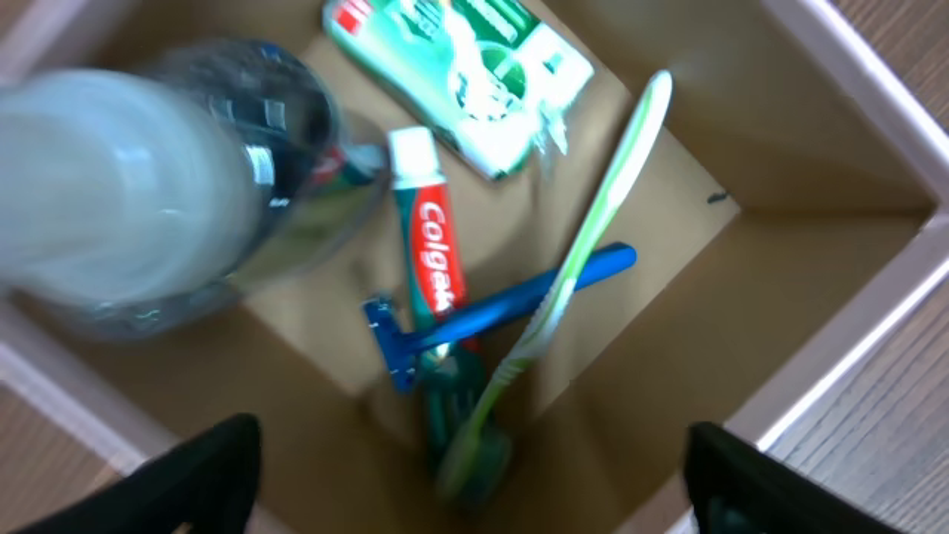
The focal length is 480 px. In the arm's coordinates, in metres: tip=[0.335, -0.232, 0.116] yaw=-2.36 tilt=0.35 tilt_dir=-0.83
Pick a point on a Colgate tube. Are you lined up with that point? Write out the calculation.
Colgate tube: at (427, 239)
Spot straight below the gripper: (469, 328)
Offset right in the image ≈ -0.016 m
Offset up in the image ≈ 0.035 m
Image right, in the arm's axes = (cos(yaw), sin(yaw)) = (cos(-2.36), sin(-2.36)) = (-0.710, -0.704)
Image up, in the arm's axes = (-sin(yaw), cos(yaw)) = (0.704, -0.710)
Move = offset right × image right + offset up × image up = -0.016 × (-0.710, -0.704) + 0.035 × (0.704, -0.710) = (0.036, -0.014) m
Target = tip + move = (0.335, -0.232) + (0.036, -0.014) = (0.371, -0.246) m
Length of the move = √(0.036² + (-0.014)²) = 0.039 m
Lined up (within 0.02 m)? 0.039 ≥ 0.02, so no
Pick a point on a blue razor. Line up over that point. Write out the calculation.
Blue razor: at (496, 307)
Spot straight below the gripper: (469, 328)
Offset right in the image ≈ 0.011 m
Offset up in the image ≈ 0.008 m
Image right, in the arm's axes = (cos(yaw), sin(yaw)) = (cos(-2.36), sin(-2.36)) = (-0.710, -0.704)
Image up, in the arm's axes = (-sin(yaw), cos(yaw)) = (0.704, -0.710)
Move = offset right × image right + offset up × image up = 0.011 × (-0.710, -0.704) + 0.008 × (0.704, -0.710) = (-0.002, -0.013) m
Target = tip + move = (0.335, -0.232) + (-0.002, -0.013) = (0.333, -0.245) m
Length of the move = √((-0.002)² + (-0.013)²) = 0.013 m
Already lined up (within 0.02 m)? 0.013 < 0.02, so yes
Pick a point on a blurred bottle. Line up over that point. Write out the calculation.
Blurred bottle: at (165, 178)
Spot straight below the gripper: (469, 328)
Offset right in the image ≈ -0.053 m
Offset up in the image ≈ 0.049 m
Image right, in the arm's axes = (cos(yaw), sin(yaw)) = (cos(-2.36), sin(-2.36)) = (-0.710, -0.704)
Image up, in the arm's axes = (-sin(yaw), cos(yaw)) = (0.704, -0.710)
Move = offset right × image right + offset up × image up = -0.053 × (-0.710, -0.704) + 0.049 × (0.704, -0.710) = (0.072, 0.003) m
Target = tip + move = (0.335, -0.232) + (0.072, 0.003) = (0.407, -0.229) m
Length of the move = √(0.072² + 0.003²) = 0.072 m
Already lined up (within 0.02 m)? 0.072 ≥ 0.02, so no
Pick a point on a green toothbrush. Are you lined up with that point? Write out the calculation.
Green toothbrush: at (586, 245)
Spot straight below the gripper: (469, 328)
Offset right in the image ≈ 0.044 m
Offset up in the image ≈ 0.033 m
Image right, in the arm's axes = (cos(yaw), sin(yaw)) = (cos(-2.36), sin(-2.36)) = (-0.710, -0.704)
Image up, in the arm's axes = (-sin(yaw), cos(yaw)) = (0.704, -0.710)
Move = offset right × image right + offset up × image up = 0.044 × (-0.710, -0.704) + 0.033 × (0.704, -0.710) = (-0.008, -0.054) m
Target = tip + move = (0.335, -0.232) + (-0.008, -0.054) = (0.327, -0.286) m
Length of the move = √((-0.008)² + (-0.054)²) = 0.055 m
Lined up (within 0.02 m)? 0.055 ≥ 0.02, so no
